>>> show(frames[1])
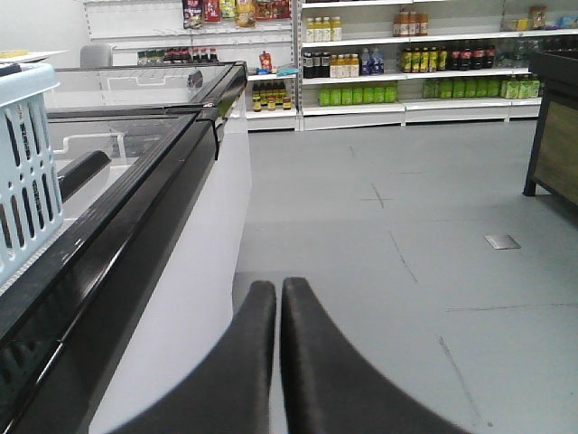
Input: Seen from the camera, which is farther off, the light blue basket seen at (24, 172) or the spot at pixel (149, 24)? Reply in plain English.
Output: The spot at pixel (149, 24), it's more distant.
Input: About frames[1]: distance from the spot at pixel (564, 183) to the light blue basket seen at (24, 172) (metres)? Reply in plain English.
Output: roughly 2.37 m
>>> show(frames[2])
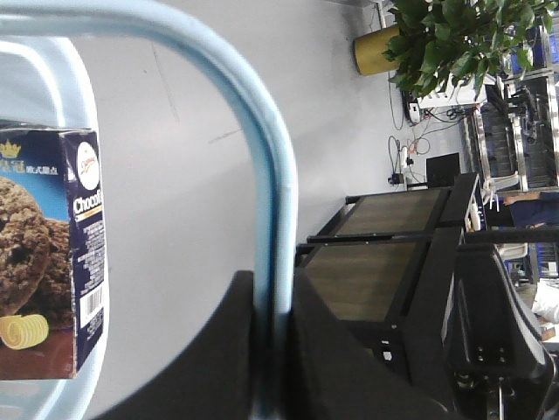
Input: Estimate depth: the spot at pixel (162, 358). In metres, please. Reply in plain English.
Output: About 1.29 m from the camera.
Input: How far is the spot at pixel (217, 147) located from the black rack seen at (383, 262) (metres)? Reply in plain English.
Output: They're about 0.81 m apart.
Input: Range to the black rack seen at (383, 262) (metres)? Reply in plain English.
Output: Looks like 1.74 m.
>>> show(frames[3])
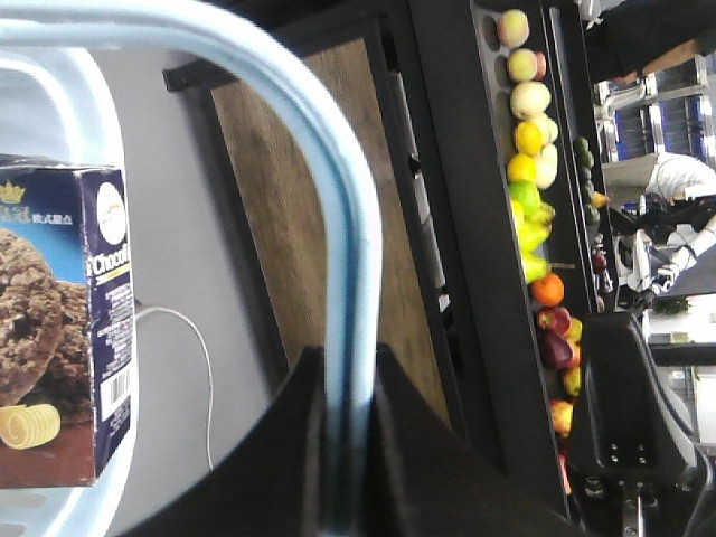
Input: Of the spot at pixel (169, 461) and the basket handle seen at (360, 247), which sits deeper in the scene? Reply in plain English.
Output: The spot at pixel (169, 461) is further away.
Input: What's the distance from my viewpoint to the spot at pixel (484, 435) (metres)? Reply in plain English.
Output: It's roughly 1.13 m from the lens.
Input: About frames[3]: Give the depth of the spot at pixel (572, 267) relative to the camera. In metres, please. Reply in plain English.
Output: I'd estimate 1.56 m.
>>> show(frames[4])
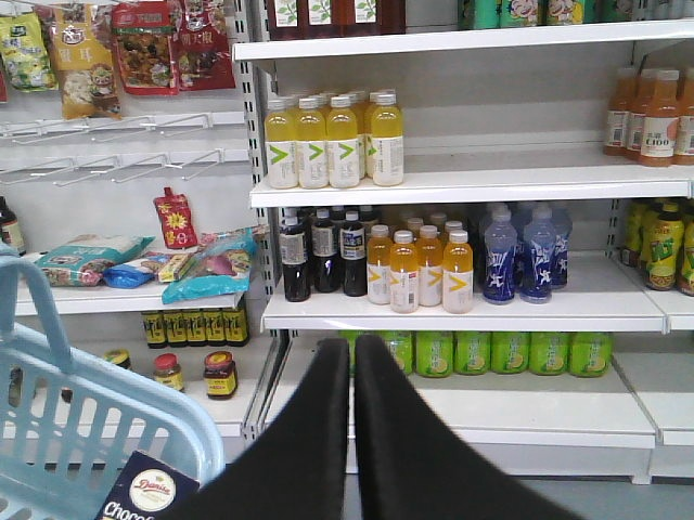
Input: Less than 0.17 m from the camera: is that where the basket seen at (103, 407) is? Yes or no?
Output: No.
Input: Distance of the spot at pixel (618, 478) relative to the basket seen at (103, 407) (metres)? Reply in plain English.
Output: It's about 1.29 m.
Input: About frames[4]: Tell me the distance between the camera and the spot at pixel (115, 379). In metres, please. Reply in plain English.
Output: The camera is 0.31 m from the spot at pixel (115, 379).
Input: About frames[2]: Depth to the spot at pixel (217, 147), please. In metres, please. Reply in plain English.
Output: The spot at pixel (217, 147) sits about 1.63 m away.
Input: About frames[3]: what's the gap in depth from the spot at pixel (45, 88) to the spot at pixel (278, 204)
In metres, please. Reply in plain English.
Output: Roughly 1.10 m.
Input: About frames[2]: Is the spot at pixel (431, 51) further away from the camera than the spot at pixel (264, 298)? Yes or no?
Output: Yes.
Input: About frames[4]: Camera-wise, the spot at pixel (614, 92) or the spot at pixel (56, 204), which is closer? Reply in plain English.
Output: That would be the spot at pixel (614, 92).
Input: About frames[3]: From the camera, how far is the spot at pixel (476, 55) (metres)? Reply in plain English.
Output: The camera is 0.98 m from the spot at pixel (476, 55).
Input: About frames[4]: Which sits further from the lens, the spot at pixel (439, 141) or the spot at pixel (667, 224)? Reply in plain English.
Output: The spot at pixel (439, 141) is further away.
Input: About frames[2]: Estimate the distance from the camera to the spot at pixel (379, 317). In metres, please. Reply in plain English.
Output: 1.38 m or so.
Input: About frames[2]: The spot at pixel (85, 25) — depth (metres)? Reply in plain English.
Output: Approximately 0.09 m.
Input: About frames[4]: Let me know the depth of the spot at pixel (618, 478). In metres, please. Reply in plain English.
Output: I'd estimate 1.25 m.
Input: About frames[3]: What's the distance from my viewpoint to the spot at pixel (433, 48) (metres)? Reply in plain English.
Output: Around 1.00 m.
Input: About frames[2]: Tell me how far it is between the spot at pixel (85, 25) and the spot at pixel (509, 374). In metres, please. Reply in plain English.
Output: About 0.29 m apart.
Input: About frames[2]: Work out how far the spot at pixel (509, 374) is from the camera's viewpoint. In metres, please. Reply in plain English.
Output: The camera is 0.26 m from the spot at pixel (509, 374).
